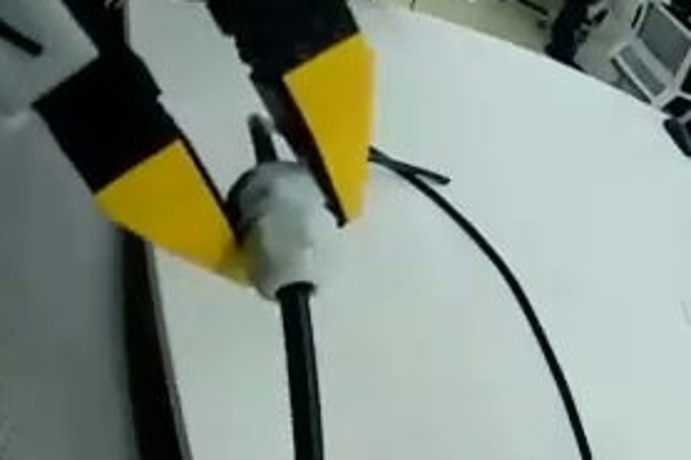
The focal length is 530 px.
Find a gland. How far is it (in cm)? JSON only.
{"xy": [277, 215], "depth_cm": 11.4}
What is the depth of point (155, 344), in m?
0.265
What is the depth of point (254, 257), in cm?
11.6
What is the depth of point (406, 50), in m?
0.526
